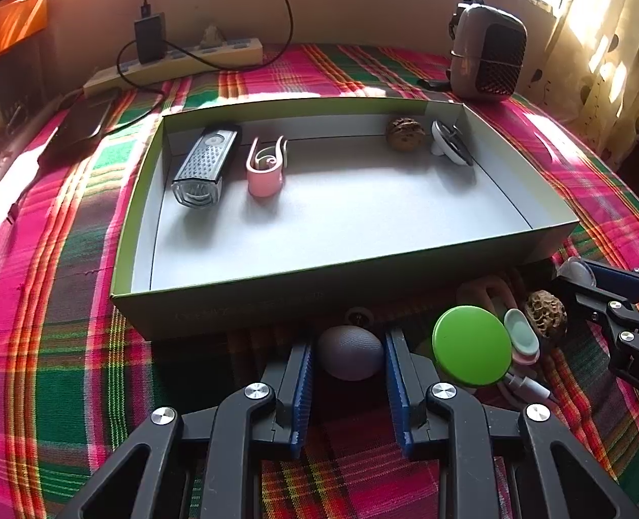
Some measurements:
foreground pick, point column 312, row 139 vs point column 196, row 360 = point column 196, row 360
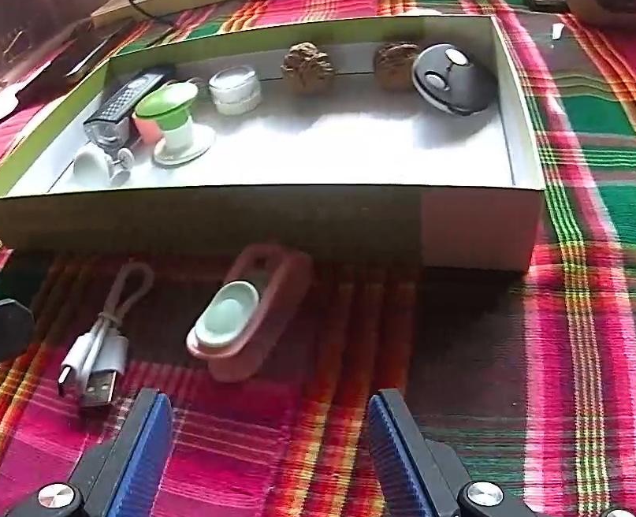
foreground pick, point column 511, row 15 vs point column 509, row 453 = point column 509, row 453
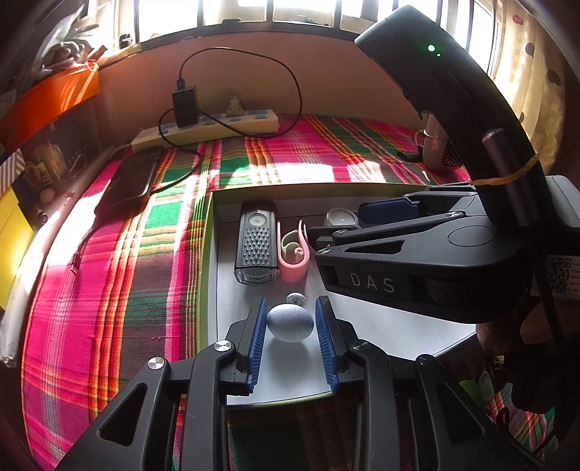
foreground pick, point column 274, row 321 vs point column 297, row 188 = point column 274, row 321
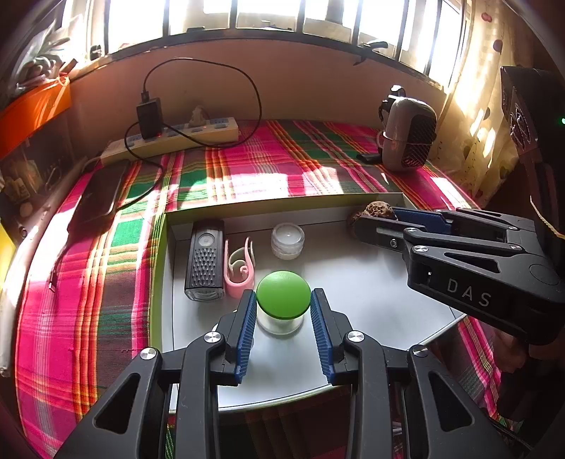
foreground pick, point column 164, row 248 vs point column 401, row 186 = point column 164, row 248
